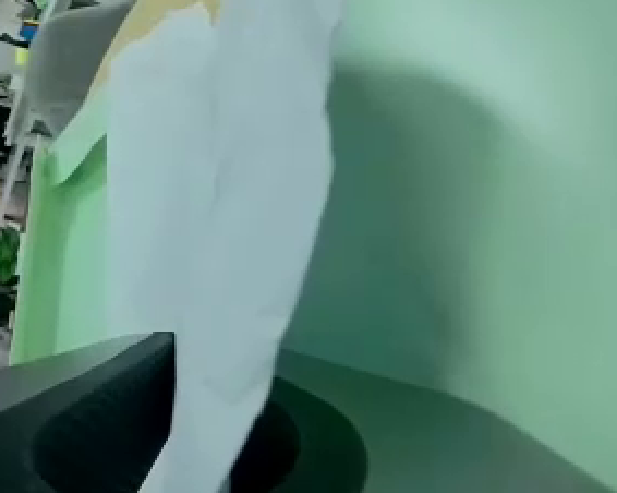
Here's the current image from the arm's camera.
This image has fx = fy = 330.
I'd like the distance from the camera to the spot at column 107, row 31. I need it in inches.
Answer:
Its depth is about 21.3in.
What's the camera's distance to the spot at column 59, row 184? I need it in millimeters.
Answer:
272mm from the camera.
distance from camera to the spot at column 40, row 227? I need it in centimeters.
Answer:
The camera is 27.1cm from the spot at column 40, row 227.
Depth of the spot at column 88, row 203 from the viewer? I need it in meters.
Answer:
It's roughly 0.265m from the lens.
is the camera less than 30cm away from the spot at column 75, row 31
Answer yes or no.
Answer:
No.
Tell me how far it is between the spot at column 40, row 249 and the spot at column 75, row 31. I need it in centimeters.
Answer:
Looks like 60.4cm.
